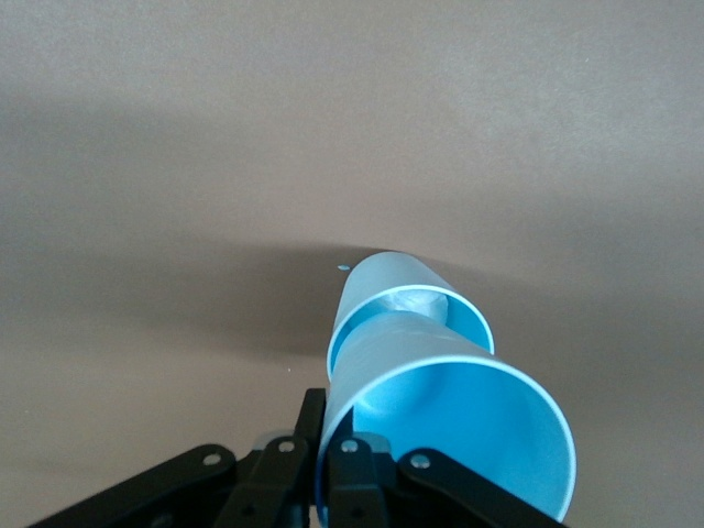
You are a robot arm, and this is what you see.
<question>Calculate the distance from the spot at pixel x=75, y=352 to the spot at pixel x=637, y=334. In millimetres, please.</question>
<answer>377 millimetres</answer>
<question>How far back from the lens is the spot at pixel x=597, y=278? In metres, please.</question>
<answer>0.275 metres</answer>
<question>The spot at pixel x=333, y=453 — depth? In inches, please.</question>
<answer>4.5 inches</answer>
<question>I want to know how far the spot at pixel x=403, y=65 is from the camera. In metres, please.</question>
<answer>0.227 metres</answer>
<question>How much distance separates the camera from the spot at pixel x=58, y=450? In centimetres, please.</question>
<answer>30.1 centimetres</answer>
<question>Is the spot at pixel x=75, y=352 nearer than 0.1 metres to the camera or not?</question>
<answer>no</answer>
